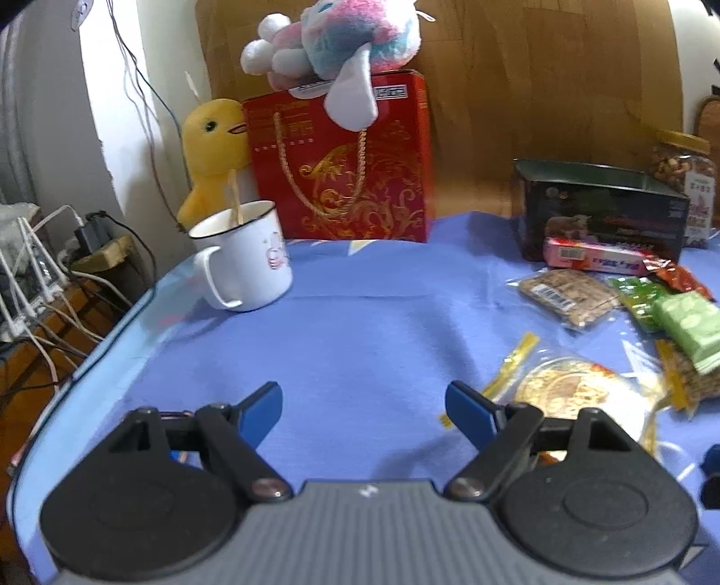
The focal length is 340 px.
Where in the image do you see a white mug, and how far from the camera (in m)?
[243,256], 0.279 m

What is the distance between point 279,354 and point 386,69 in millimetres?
305

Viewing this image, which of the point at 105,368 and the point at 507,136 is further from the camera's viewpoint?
the point at 507,136

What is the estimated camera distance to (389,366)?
0.730 feet

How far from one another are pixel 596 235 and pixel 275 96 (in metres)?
0.376

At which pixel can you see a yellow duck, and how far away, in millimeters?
(211, 149), 357 millimeters

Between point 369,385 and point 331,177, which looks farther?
point 331,177

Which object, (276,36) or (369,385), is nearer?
(369,385)

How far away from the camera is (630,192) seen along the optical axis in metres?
0.239

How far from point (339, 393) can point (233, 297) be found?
0.507ft

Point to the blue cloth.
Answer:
(360, 324)

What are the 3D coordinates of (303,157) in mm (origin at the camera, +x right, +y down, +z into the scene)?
(-73, -172, 351)

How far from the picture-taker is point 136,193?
0.467 metres

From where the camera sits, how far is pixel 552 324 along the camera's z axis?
0.730 ft

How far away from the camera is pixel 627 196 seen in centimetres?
24.1

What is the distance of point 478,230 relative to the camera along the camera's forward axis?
0.373 metres

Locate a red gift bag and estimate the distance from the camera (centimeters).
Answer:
(341, 166), 34.8 centimeters

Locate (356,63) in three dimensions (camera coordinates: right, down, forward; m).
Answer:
(-0.011, -0.230, 0.254)

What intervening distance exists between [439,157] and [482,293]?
0.860ft

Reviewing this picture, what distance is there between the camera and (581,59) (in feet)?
0.921

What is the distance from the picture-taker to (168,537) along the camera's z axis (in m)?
0.040
